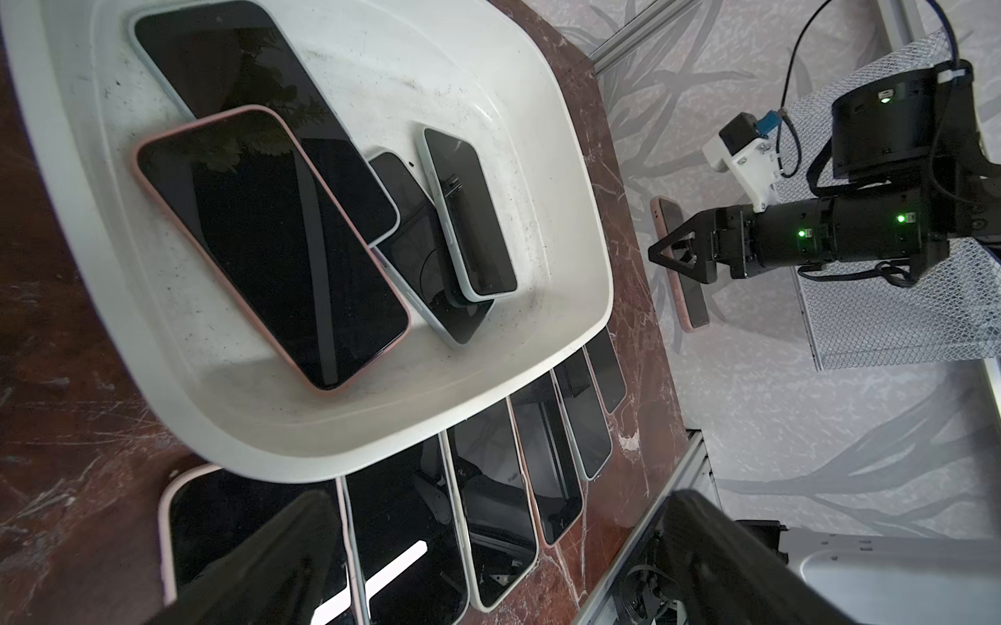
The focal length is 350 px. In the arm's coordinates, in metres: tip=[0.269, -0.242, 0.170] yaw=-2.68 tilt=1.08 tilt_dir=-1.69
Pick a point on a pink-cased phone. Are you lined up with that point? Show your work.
Pink-cased phone: at (271, 244)
Where the gripper would land, going straight down: (306, 480)
Gap right in the picture: about -0.043 m
Gap up in the picture: about 0.114 m
Picture right, in the arm's axes = (cos(yaw), sin(yaw)) = (cos(-2.68), sin(-2.68)) = (-0.895, -0.445)
Picture up, in the arm's axes = (-sin(yaw), cos(yaw)) = (0.445, -0.895)
Move = gap right * picture right + gap up * picture up = -0.043 * (-0.895, -0.445) + 0.114 * (0.445, -0.895) = (0.089, -0.083) m
New position = tip + move = (0.269, -0.242) + (0.089, -0.083) = (0.358, -0.325) m
Distance to move = sqrt(0.089^2 + (-0.083)^2) = 0.122 m
Lined up (within 0.02 m)? 0.122 >= 0.02, so no
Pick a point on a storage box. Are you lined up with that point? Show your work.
Storage box: at (541, 124)
Where the gripper would land, going straight down: (306, 480)
Gap right in the picture: about 0.159 m
Gap up in the picture: about 0.319 m
Picture right, in the arm's axes = (cos(yaw), sin(yaw)) = (cos(-2.68), sin(-2.68)) = (-0.895, -0.445)
Picture up, in the arm's axes = (-sin(yaw), cos(yaw)) = (0.445, -0.895)
Move = gap right * picture right + gap up * picture up = 0.159 * (-0.895, -0.445) + 0.319 * (0.445, -0.895) = (0.000, -0.356) m
New position = tip + move = (0.269, -0.242) + (0.000, -0.356) = (0.269, -0.598) m
Distance to move = sqrt(0.000^2 + (-0.356)^2) = 0.356 m
Lined up (within 0.02 m)? 0.356 >= 0.02, so no
